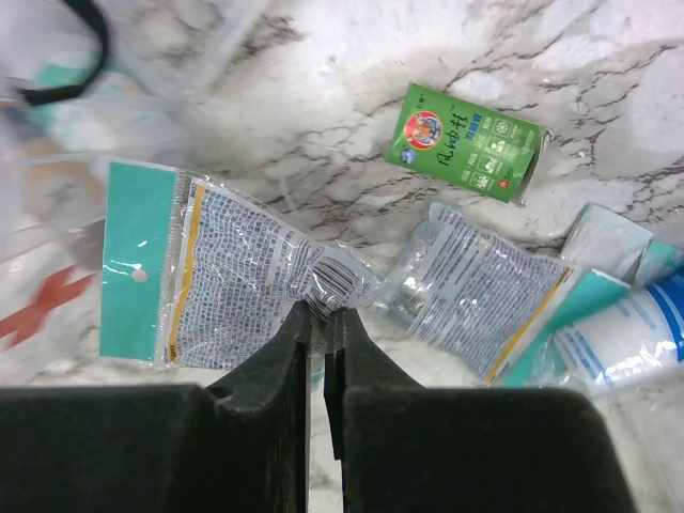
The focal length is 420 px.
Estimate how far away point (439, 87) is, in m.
0.185
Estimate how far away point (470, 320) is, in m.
0.201
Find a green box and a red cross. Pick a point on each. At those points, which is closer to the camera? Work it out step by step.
Green box: pixel (483, 150), depth ≈ 16.9 cm
Red cross: pixel (25, 323), depth ≈ 19.4 cm
Compare the depths: 16.9 < 19.4
Closer to the camera: green box
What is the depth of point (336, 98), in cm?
19.7
